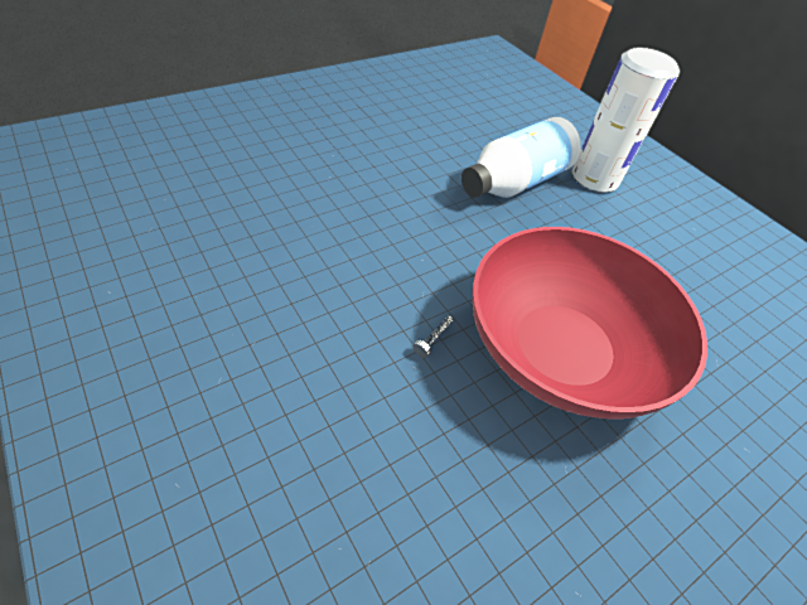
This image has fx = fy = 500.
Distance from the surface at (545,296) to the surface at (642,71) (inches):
9
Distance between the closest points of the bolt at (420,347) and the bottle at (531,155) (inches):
6
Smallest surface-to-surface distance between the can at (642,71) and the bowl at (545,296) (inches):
5
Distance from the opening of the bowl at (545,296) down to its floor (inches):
2
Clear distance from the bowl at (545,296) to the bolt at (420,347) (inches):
1
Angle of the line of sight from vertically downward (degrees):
40
